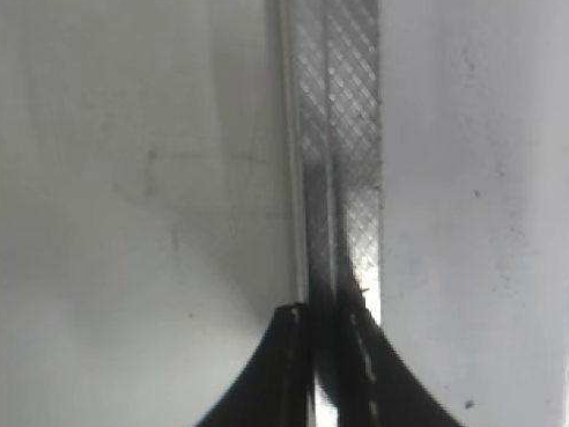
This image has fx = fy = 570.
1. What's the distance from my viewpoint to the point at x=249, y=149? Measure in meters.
Maybe 0.108 meters.
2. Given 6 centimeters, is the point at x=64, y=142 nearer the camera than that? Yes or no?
No
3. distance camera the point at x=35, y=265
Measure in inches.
About 4.5 inches.
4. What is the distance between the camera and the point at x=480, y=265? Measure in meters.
The camera is 0.123 meters from the point at x=480, y=265.
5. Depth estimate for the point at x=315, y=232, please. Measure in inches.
Somewhere near 4.3 inches.
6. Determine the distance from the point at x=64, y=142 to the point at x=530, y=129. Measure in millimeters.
They're about 94 millimeters apart.
